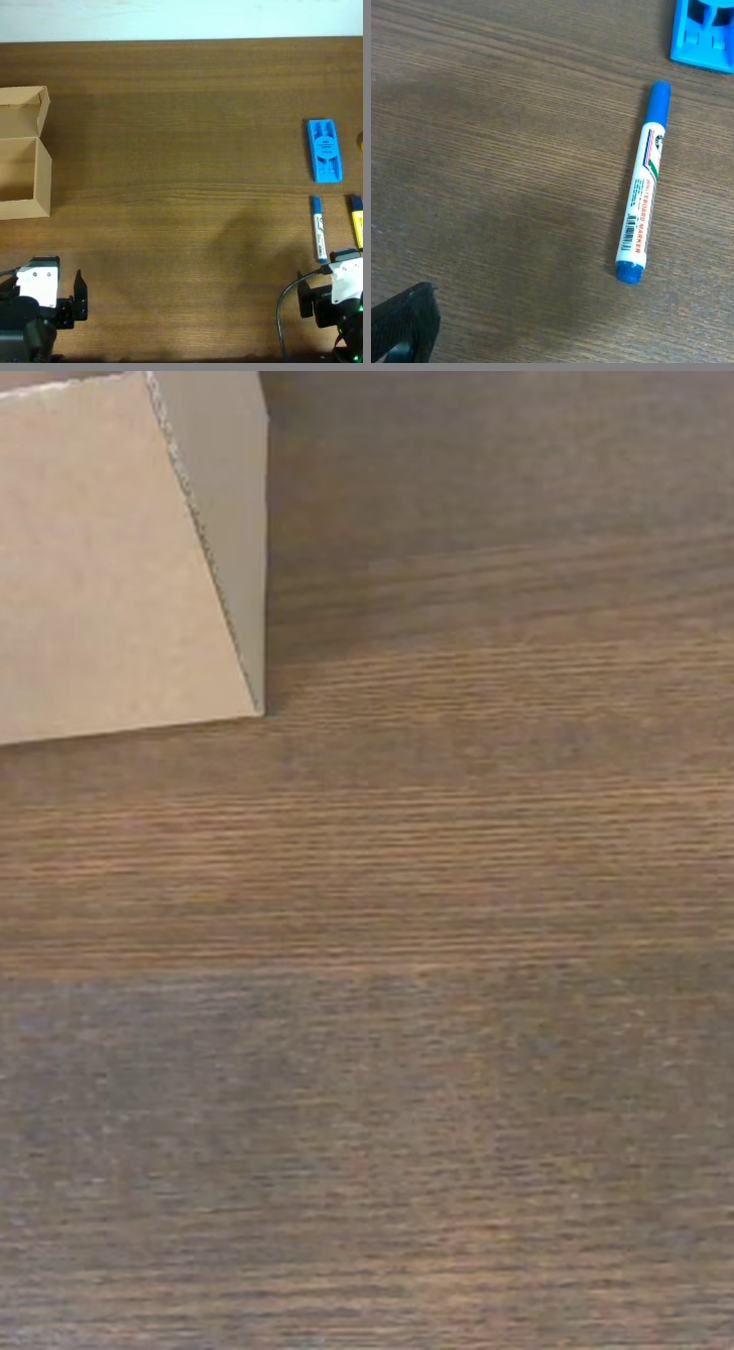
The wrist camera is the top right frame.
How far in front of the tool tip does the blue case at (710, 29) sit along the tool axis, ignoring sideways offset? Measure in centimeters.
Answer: About 22.5 cm
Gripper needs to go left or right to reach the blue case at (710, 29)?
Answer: Right
